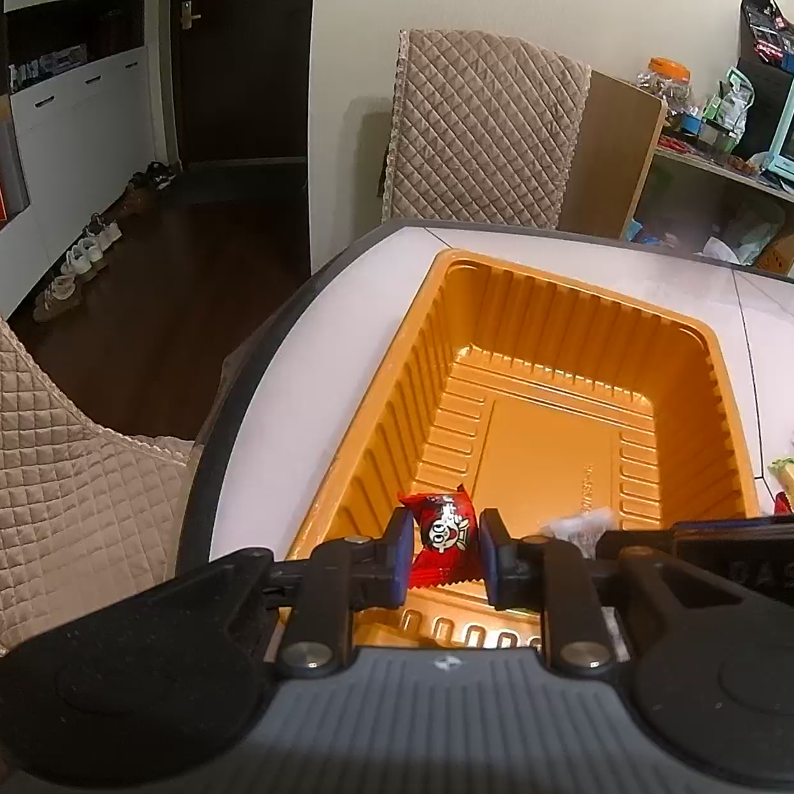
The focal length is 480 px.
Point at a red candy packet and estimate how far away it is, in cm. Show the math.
Position in the image: (443, 535)
Edges: (436, 493), (446, 585)
Apparent size = √((446 − 436)² + (585 − 493)²) = 93 px
Physical size ≈ 2.9 cm
Distance from the camera = focal length × physical size / apparent size = 480 × 2.9 / 93 = 15.0 cm
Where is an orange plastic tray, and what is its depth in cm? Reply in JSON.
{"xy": [560, 305], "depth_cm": 33.1}
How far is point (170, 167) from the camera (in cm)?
226.6
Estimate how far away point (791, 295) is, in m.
0.563
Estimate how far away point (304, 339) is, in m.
0.354
